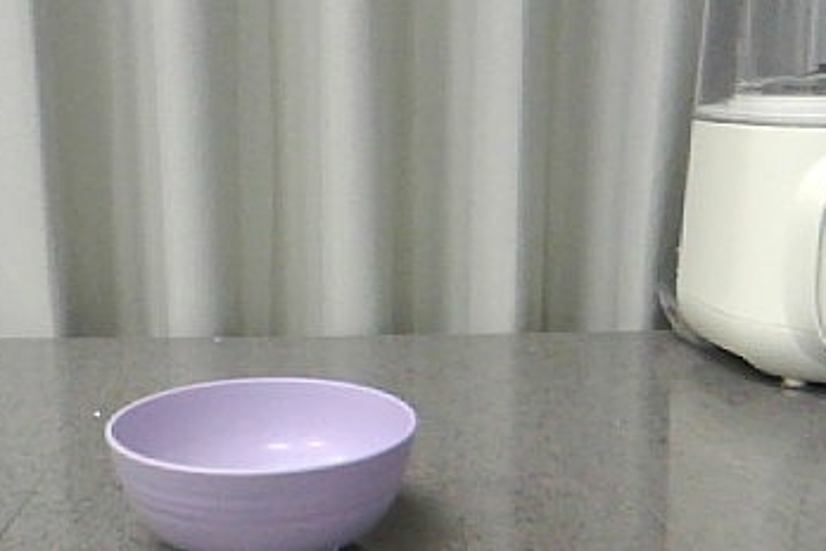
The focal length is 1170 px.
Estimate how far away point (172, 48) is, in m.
0.854
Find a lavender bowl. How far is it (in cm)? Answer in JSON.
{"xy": [233, 435], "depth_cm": 55.6}
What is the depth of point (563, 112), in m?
0.911
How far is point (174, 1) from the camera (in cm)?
84.6
